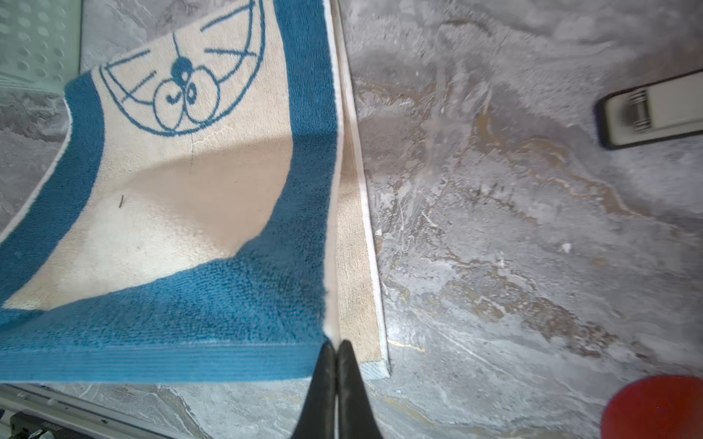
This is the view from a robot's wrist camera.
- Depth of the spot at x=339, y=381 from the viewer? [centimetres]
- about 7.4 cm
- Under 20 cm from the camera, the spot at x=263, y=410?
- nope
- Report the depth value at the spot at x=468, y=62. [centimetres]
- about 20.1 cm
- Which has more distance from the camera: the spot at x=402, y=161 or the spot at x=162, y=157?
- the spot at x=162, y=157
